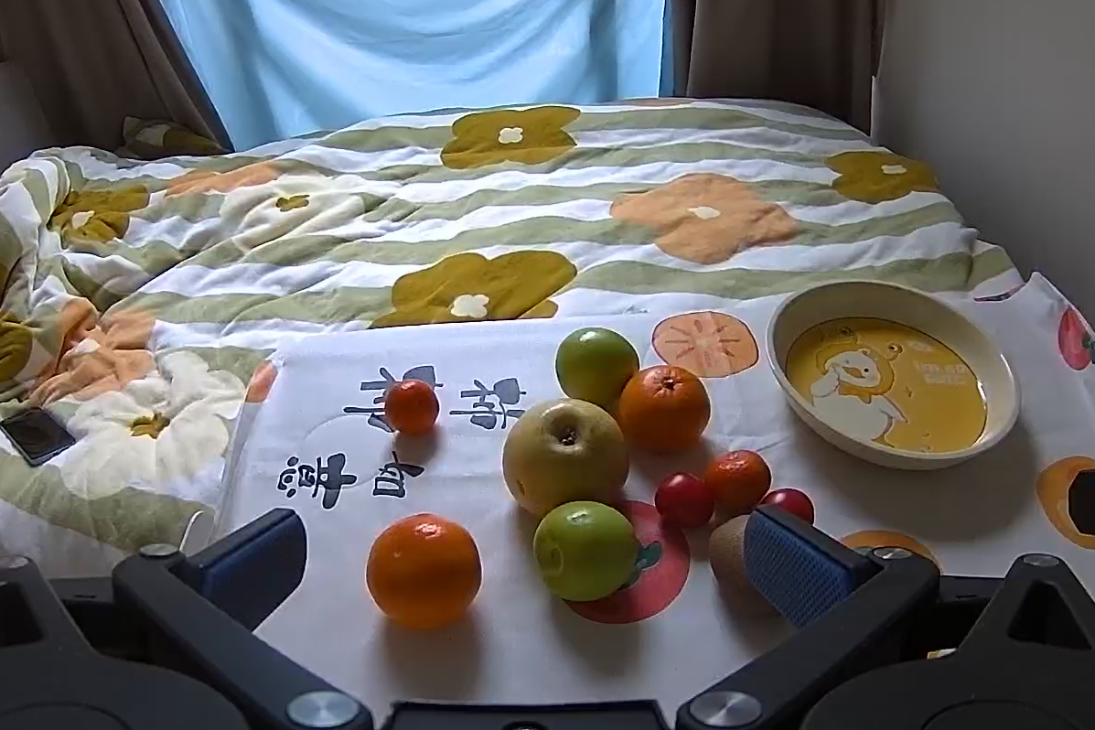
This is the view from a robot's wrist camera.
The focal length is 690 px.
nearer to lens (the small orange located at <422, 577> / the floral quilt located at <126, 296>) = small orange
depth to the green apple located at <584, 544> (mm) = 341
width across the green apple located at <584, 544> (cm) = 5
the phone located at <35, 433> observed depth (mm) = 764
